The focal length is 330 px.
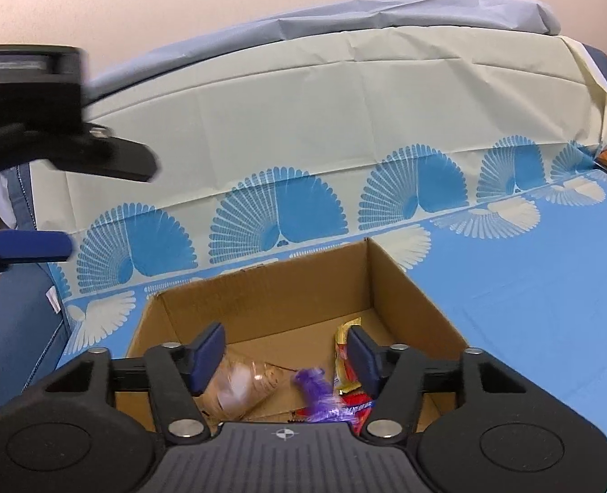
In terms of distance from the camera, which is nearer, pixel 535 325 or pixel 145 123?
pixel 535 325

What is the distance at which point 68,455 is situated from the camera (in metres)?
0.039

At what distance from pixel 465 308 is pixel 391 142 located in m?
0.372

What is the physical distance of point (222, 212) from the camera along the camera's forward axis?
0.617 meters

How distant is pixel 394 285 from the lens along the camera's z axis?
1.106ft

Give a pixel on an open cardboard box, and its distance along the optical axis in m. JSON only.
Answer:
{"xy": [406, 292], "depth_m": 0.310}

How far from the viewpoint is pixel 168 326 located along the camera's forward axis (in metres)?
0.386

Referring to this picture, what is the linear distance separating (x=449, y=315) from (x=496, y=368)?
1.219 feet

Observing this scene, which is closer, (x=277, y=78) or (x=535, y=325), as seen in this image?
(x=535, y=325)

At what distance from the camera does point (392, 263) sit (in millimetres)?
332

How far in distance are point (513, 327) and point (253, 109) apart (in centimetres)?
56.2

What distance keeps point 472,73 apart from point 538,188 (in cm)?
33.3

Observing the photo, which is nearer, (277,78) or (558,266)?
(558,266)

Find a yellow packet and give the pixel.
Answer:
(344, 332)

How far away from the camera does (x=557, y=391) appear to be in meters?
0.256

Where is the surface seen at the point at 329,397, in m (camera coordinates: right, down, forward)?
(0.023, 0.126, 0.261)

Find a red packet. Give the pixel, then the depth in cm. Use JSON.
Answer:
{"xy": [355, 410], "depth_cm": 25.1}

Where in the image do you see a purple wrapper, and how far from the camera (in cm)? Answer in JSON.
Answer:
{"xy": [318, 394], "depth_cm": 27.2}

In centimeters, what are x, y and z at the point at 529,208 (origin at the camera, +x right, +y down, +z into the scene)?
(50.1, -8.4, 61.8)

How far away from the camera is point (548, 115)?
68.0cm

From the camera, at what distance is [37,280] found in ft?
1.675
